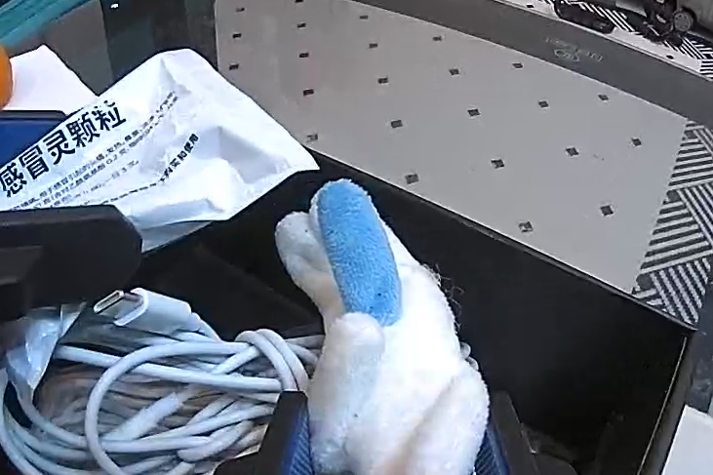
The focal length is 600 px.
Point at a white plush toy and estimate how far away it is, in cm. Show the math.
Pixel: (397, 401)
Edges: (313, 439), (487, 418)
Size in pixels = √((487 − 313)² + (439 − 418)²) = 175 px
True size ≈ 3.2 cm
Depth = focal length × true size / size in pixels = 600 × 3.2 / 175 = 11.0 cm
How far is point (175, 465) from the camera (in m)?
0.12
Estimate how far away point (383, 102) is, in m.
0.32
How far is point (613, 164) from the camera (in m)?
0.30
